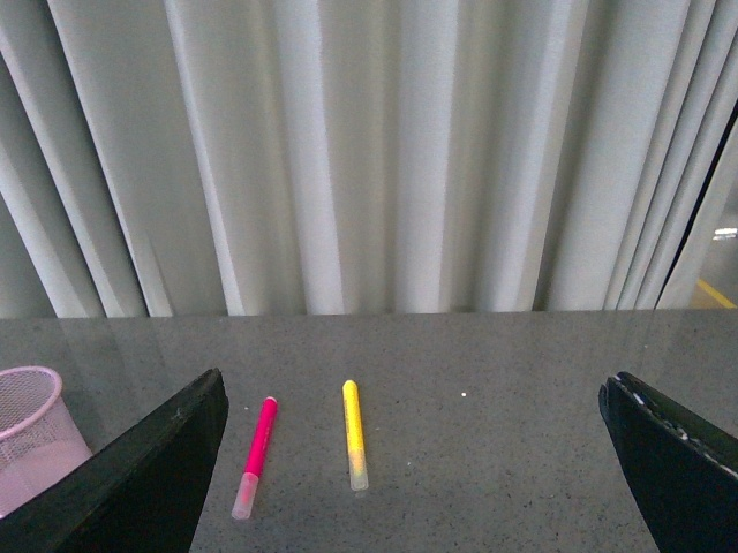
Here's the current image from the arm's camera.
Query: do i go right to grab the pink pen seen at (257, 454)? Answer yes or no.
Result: no
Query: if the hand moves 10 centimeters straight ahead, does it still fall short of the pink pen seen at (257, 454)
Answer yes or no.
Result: yes
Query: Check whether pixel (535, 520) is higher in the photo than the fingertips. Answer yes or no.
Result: No.
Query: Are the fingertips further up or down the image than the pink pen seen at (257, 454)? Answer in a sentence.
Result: The fingertips are further up in the image.
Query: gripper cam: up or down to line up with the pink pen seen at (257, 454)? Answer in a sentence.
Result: To be aimed dead at the pink pen seen at (257, 454), I should move in my camera view down.
